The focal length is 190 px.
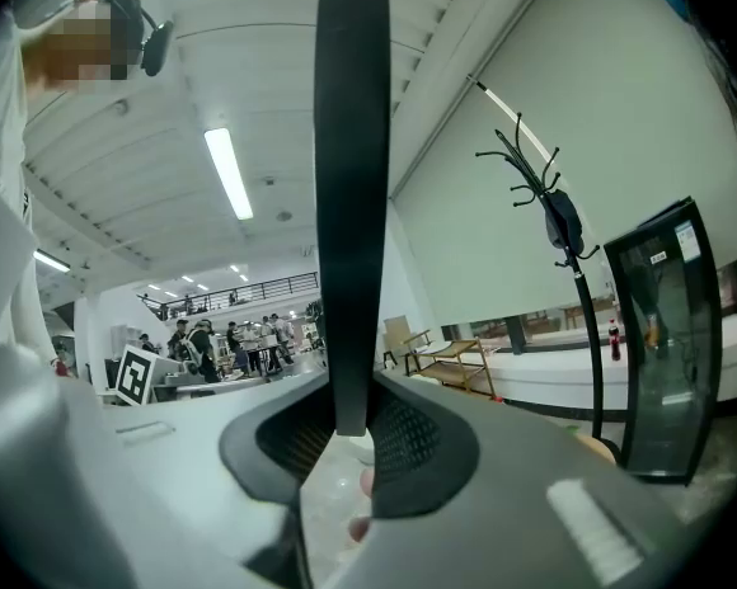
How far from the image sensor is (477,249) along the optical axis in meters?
1.505

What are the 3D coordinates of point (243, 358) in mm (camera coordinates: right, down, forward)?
(-3356, 1801, 4494)

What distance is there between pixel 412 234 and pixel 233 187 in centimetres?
199.7

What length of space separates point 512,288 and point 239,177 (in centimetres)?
240.0

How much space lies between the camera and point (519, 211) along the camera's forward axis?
1078mm

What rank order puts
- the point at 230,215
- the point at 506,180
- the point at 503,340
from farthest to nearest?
the point at 230,215 > the point at 503,340 > the point at 506,180

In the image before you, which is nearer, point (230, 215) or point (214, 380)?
point (214, 380)

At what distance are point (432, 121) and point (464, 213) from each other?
94.2 cm

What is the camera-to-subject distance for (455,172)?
1.434m

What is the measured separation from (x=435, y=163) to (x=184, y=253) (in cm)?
365.9

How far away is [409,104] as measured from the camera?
1.225 meters

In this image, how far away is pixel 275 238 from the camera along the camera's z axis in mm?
2829

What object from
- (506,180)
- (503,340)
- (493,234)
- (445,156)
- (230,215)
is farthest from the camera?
(230,215)

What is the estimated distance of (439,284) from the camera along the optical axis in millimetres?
2066

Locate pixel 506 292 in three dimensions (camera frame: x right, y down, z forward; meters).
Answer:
(1.092, 0.000, 1.349)

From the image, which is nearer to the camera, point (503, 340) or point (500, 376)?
point (500, 376)

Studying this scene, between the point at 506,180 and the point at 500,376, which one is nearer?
the point at 506,180

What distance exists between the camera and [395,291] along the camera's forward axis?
256.1 centimetres

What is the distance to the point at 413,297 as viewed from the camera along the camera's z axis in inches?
87.56

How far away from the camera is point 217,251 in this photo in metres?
2.449

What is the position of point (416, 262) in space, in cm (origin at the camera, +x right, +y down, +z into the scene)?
(59.3, -39.7, 231.9)

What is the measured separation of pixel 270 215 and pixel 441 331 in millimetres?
2729

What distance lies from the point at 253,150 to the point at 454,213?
1975 millimetres
